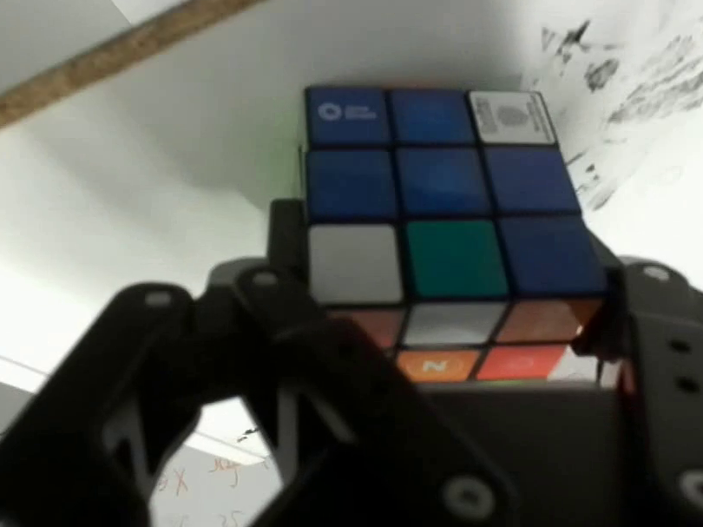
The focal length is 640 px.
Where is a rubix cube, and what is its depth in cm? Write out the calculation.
Position in the image: (442, 188)
Endpoints: (307, 234), (589, 234)
Apparent span = 589 - 307 = 282 px
Actual span ≈ 6.0 cm
Depth = focal length * actual span / apparent span = 640 * 6.0 / 282 = 13.6 cm
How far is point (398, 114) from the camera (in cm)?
15.1
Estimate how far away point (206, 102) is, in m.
0.149
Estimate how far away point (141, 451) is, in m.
0.098
